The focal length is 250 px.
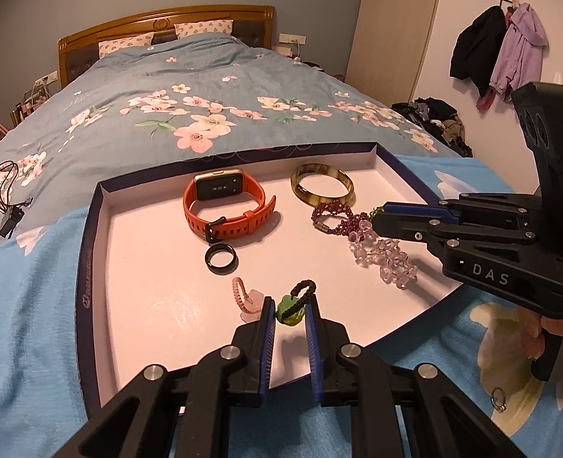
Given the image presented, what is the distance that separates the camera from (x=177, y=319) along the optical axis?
0.454 feet

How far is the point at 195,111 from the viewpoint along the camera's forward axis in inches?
19.41

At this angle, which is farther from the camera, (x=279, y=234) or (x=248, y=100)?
(x=248, y=100)

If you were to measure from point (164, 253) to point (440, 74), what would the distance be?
1988 millimetres

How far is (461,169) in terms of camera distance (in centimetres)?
34.9

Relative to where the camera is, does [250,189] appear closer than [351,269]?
No

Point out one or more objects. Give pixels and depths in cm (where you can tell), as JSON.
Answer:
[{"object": "shallow white tray", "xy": [149, 270], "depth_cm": 15.9}, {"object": "black ring", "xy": [222, 258]}, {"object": "orange watch", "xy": [224, 208], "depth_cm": 20.9}, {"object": "small ring", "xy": [498, 399]}, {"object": "purple bead bracelet", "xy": [333, 216]}, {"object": "pink ring", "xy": [244, 296]}]

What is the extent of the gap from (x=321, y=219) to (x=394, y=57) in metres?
2.188

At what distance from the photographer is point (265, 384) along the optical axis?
2.72 inches

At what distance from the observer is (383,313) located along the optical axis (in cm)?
15.6

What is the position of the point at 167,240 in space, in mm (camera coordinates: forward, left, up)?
(179, 87, -8)

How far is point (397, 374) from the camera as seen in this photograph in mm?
69

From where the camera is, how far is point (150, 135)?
1.255ft

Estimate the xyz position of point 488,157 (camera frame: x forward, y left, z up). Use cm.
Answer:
(114.8, -130.1, 46.7)

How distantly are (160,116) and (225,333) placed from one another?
1.520 ft

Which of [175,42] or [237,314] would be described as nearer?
[237,314]

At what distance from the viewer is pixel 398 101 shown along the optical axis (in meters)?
1.742

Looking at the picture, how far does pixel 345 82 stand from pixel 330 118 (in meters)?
2.145
